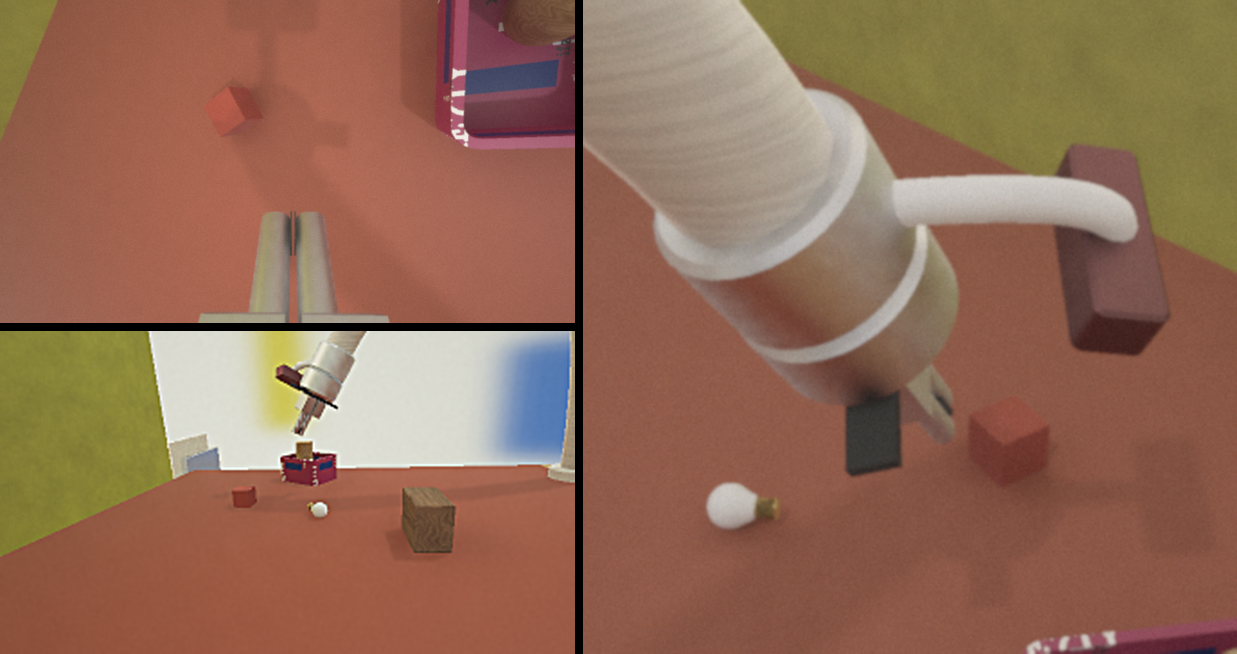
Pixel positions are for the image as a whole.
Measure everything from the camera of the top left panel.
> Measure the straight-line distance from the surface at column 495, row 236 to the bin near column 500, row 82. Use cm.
11
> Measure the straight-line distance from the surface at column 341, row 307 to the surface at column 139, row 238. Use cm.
30
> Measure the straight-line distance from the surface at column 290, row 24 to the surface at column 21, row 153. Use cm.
57
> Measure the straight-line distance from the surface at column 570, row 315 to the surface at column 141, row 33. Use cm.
46
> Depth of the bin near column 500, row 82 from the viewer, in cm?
16
